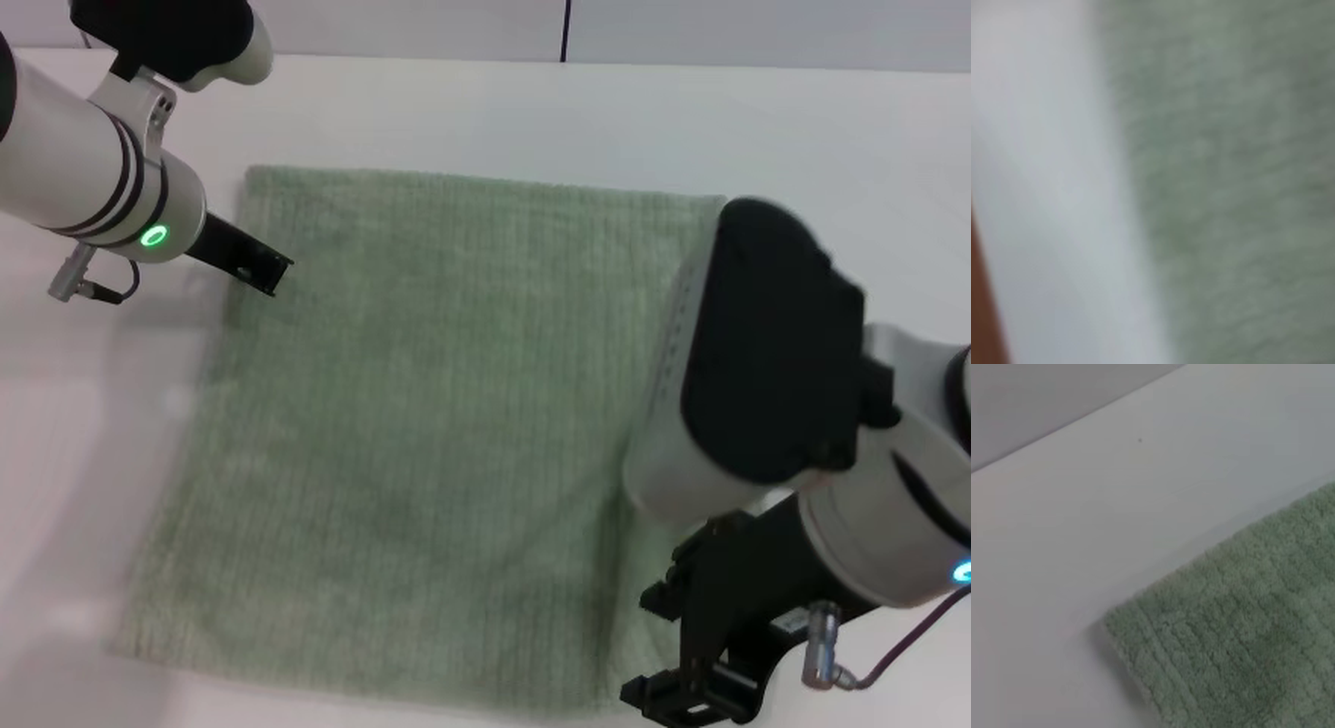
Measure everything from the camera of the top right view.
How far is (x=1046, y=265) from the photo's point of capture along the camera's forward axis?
0.304 metres

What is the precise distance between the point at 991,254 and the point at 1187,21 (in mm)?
103

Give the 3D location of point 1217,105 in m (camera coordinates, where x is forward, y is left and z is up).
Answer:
(0.318, -0.021, 0.025)

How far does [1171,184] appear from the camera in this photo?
309 millimetres

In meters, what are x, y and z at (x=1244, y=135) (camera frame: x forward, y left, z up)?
(0.314, -0.030, 0.015)

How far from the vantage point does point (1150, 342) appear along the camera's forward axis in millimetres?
293

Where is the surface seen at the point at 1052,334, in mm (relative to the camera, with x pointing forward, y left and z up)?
(297, 31, -48)

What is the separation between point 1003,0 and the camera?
1.111ft

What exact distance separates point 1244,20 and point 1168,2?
27 millimetres

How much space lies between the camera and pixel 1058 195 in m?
0.310

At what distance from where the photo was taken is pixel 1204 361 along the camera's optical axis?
290 millimetres

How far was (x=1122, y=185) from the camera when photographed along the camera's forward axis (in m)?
0.309

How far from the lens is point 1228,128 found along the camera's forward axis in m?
0.315

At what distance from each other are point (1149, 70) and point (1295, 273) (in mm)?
84

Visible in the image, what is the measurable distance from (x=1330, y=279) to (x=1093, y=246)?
7.4cm

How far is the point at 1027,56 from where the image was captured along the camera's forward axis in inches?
12.98

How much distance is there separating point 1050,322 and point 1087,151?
58 millimetres
